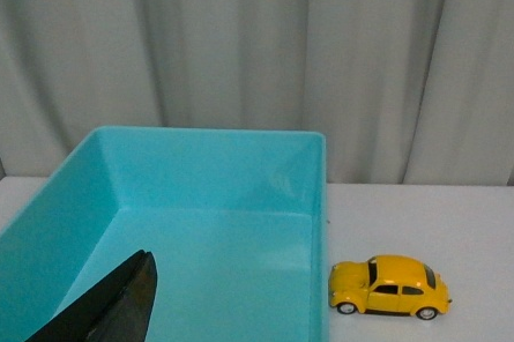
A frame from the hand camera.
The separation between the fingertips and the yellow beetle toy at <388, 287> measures 0.305 meters.
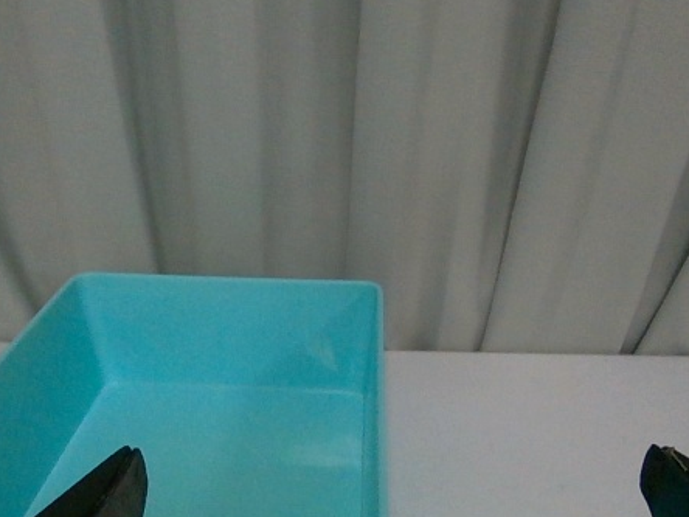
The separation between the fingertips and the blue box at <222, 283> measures 0.382 meters.
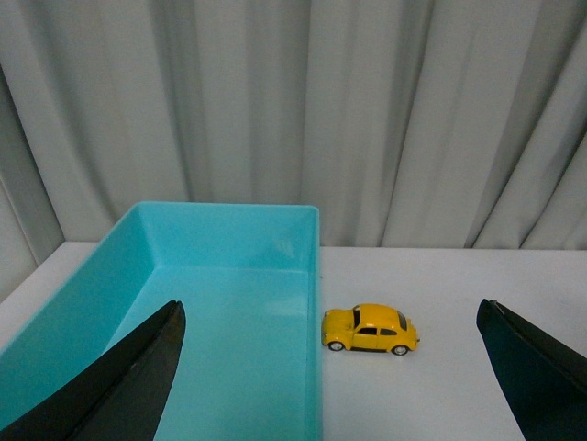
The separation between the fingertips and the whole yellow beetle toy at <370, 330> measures 0.306 meters.
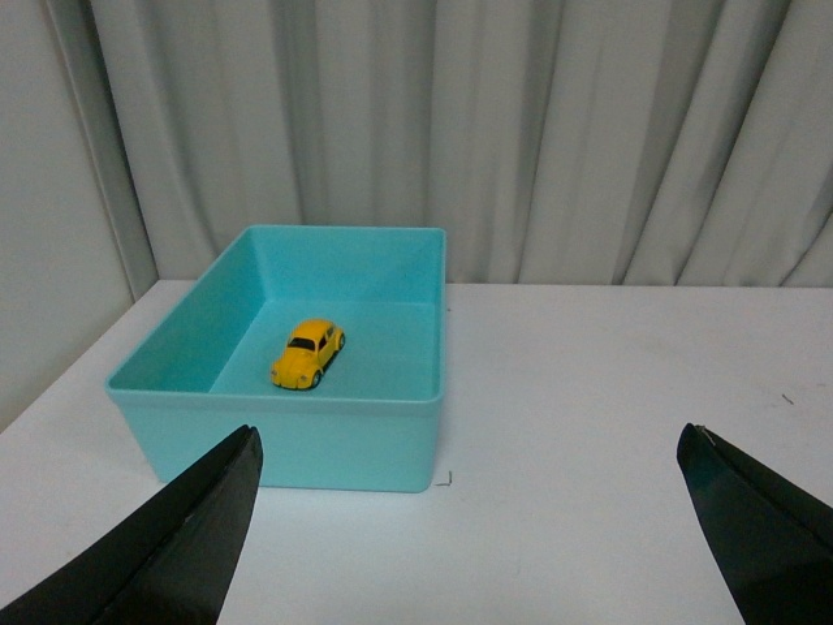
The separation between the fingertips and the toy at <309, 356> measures 0.417 meters.
